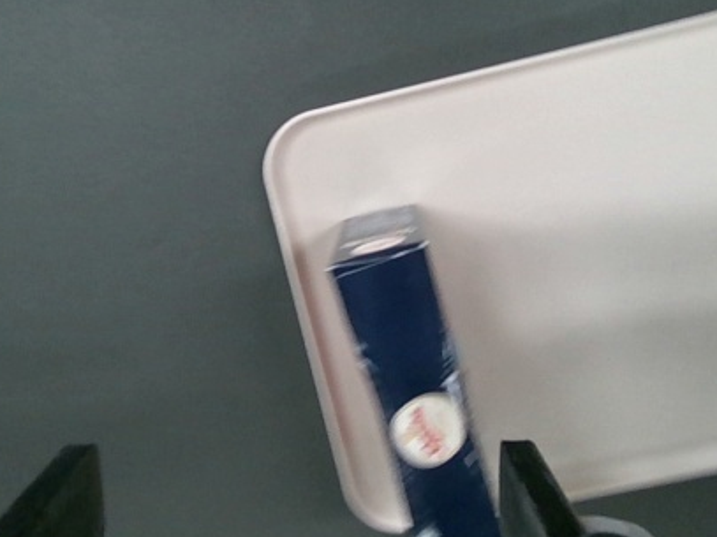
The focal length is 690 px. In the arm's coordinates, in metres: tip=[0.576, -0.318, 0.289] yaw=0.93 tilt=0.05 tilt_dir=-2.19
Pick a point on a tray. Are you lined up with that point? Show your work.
Tray: at (663, 206)
Spot straight below the gripper: (341, 244)
Offset right in the picture ~ 0.185 m
Offset up in the picture ~ 0.022 m
Picture right, in the arm's axes = (cos(yaw), sin(yaw)) = (cos(0.93), sin(0.93)) = (0.598, 0.802)
Picture up, in the arm's axes = (-sin(yaw), cos(yaw)) = (-0.802, 0.598)
Move = offset right * picture right + offset up * picture up = 0.185 * (0.598, 0.802) + 0.022 * (-0.802, 0.598) = (0.093, 0.162) m
New position = tip + move = (0.576, -0.318) + (0.093, 0.162) = (0.669, -0.156) m
Length of the move = sqrt(0.093**2 + 0.162**2) = 0.187 m
Lined up (within 0.02 m)? 0.187 >= 0.02, so no
